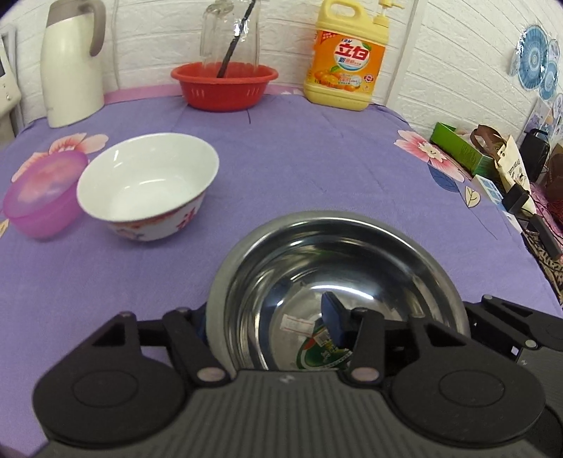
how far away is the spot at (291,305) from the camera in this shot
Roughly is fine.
6 inches.

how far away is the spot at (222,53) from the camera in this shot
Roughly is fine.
13 inches.

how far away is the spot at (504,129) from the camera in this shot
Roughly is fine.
29 inches.

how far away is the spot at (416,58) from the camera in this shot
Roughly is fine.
20 inches.

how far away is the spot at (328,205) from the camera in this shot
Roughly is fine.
10 inches.

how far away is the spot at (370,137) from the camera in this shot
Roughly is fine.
16 inches.

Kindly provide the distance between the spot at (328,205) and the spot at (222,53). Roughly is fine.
12 inches.

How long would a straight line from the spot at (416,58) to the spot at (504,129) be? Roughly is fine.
24 inches.

